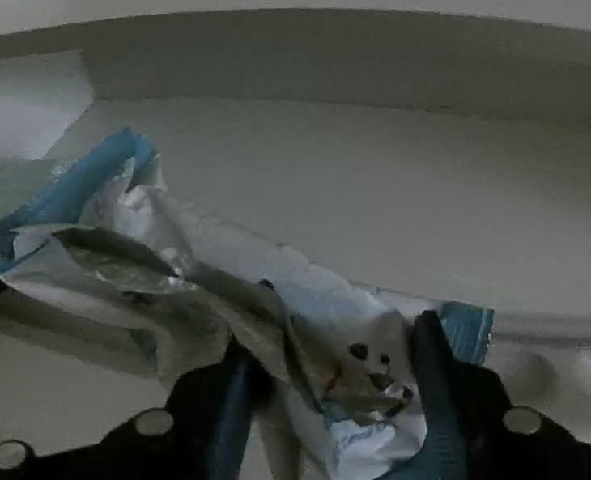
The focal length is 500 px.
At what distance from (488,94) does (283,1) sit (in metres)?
0.162

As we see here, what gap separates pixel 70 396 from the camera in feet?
0.682

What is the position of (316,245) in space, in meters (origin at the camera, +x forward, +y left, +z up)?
(0.251, -0.010, -0.003)

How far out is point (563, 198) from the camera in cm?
25.2

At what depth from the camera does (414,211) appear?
0.259 m

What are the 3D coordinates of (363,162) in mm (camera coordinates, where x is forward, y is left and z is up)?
(289, -40, 46)

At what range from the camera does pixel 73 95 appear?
331 mm

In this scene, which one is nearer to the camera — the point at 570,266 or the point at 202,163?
the point at 570,266

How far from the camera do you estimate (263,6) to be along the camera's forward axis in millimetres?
159

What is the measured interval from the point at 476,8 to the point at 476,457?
0.137 meters

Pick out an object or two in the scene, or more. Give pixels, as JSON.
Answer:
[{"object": "pack", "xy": [12, 189]}]

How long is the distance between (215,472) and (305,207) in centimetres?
20.2

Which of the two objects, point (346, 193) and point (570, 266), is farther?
point (346, 193)

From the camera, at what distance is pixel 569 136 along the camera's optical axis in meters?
0.286

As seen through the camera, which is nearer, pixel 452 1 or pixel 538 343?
pixel 452 1

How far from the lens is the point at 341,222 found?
26.0cm

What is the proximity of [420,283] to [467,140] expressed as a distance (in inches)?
4.53

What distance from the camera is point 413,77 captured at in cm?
28.2
